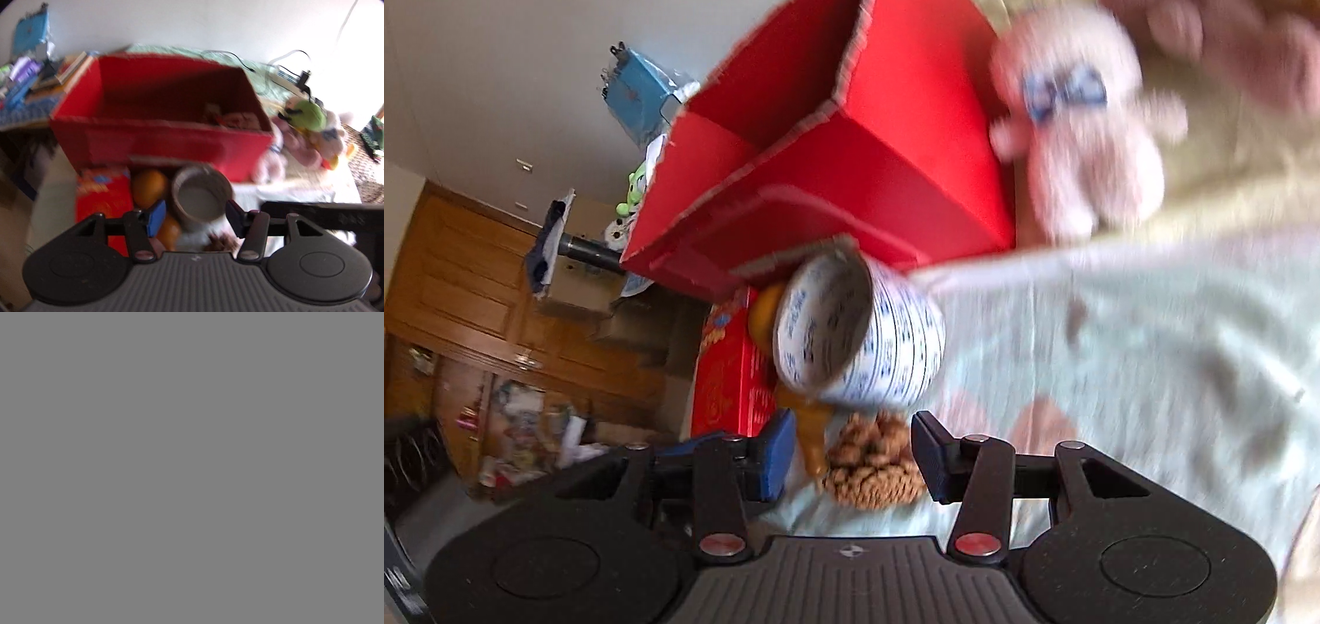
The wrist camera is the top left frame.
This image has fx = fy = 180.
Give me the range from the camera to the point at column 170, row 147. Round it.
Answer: About 22 cm.
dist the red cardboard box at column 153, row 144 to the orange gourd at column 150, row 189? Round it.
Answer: About 6 cm.
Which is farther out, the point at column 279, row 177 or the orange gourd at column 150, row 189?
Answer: The point at column 279, row 177.
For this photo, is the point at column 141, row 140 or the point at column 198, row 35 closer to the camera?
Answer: The point at column 141, row 140.
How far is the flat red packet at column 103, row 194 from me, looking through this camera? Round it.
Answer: About 21 cm.
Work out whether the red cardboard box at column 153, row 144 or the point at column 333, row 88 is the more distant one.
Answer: The point at column 333, row 88.
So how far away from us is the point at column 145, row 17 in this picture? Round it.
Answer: About 51 cm.
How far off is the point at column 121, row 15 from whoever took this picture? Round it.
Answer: About 49 cm.
